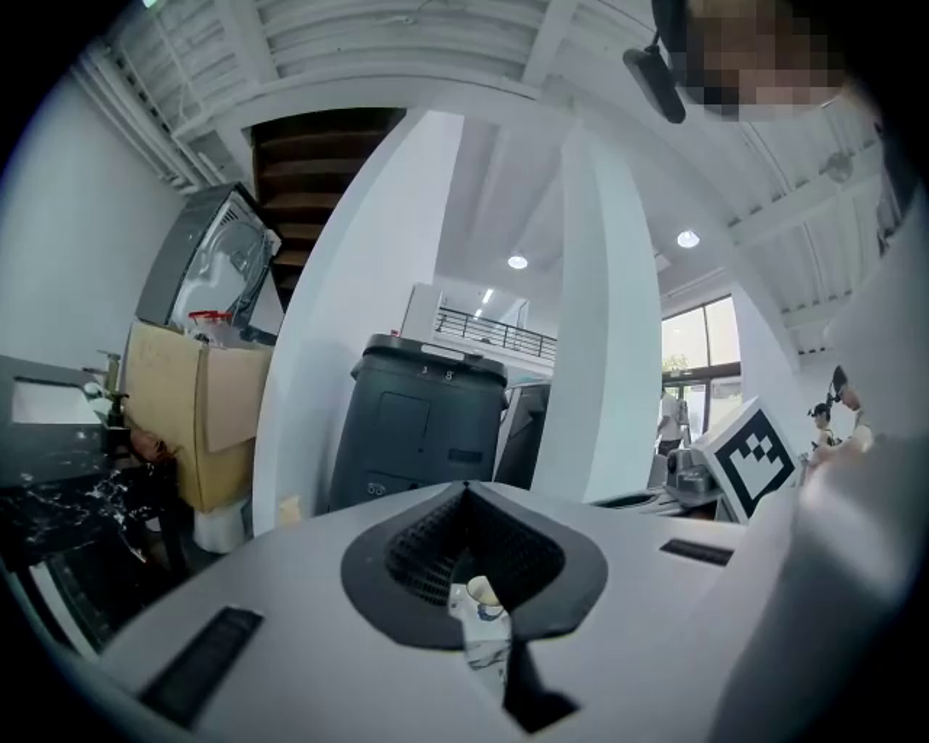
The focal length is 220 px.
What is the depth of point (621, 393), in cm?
42.9
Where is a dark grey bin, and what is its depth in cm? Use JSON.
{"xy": [424, 411], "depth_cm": 67.1}
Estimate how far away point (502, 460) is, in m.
1.08
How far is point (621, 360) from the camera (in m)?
0.44
